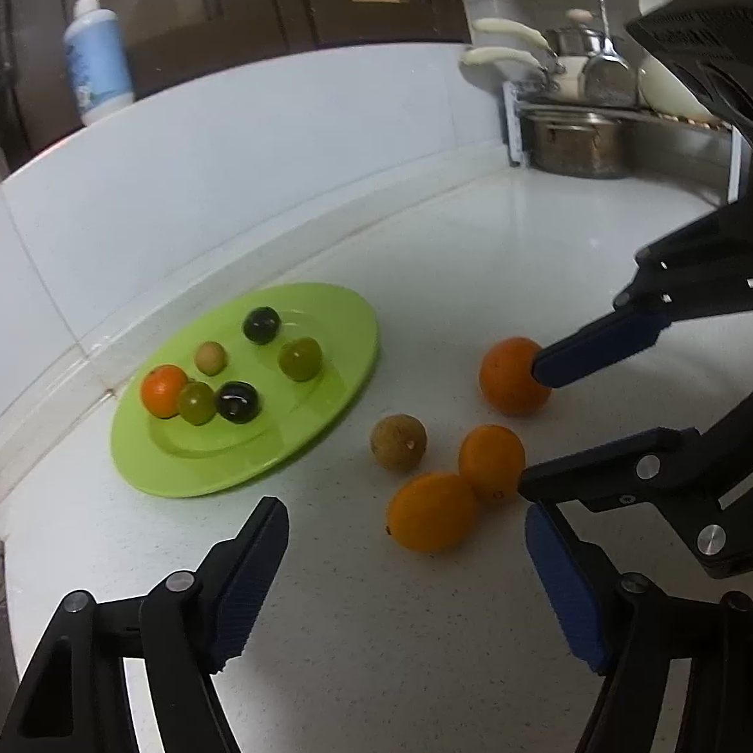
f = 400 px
Is the breadth of the orange near (x=491, y=462) smaller than 10 millimetres?
a. No b. Yes
a
The orange near (x=491, y=462) and the metal container near (x=587, y=145): which is further from the camera?
a. the orange b. the metal container
b
What's the brown fruit near (x=397, y=438)'s width?
a. 59 millimetres b. 40 millimetres c. 27 millimetres
c
Give the depth of the brown fruit near (x=397, y=438) relative to the camera.
a. 44 millimetres b. 91 millimetres c. 185 millimetres
c
